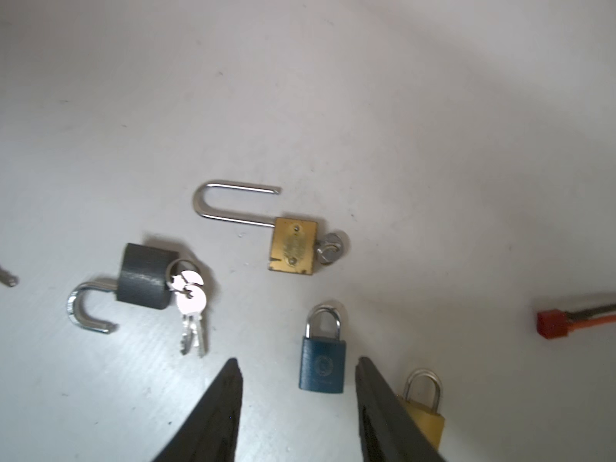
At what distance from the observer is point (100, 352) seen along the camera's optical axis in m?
0.149

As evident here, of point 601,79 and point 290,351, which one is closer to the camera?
point 290,351

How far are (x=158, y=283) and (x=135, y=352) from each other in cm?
4.3

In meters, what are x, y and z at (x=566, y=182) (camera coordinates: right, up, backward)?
(0.164, 0.029, -0.170)

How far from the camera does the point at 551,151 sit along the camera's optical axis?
173 millimetres

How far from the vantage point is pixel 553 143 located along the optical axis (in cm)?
17.4

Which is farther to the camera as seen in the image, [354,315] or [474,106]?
[474,106]

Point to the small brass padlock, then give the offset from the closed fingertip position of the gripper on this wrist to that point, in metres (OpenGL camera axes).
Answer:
(421, 407), offset (0.065, -0.040, -0.047)

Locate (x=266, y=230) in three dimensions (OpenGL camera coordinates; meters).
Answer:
(-0.026, 0.000, -0.161)

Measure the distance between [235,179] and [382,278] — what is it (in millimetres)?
109

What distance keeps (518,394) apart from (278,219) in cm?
16.3

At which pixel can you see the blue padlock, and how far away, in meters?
[321, 366], 0.142 meters

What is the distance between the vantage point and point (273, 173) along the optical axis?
16.7 centimetres

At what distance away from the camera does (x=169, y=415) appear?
145 mm

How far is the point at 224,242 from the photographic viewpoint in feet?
0.523

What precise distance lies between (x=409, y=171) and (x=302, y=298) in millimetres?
102

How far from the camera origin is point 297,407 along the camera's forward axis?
5.80 inches

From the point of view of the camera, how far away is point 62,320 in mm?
151
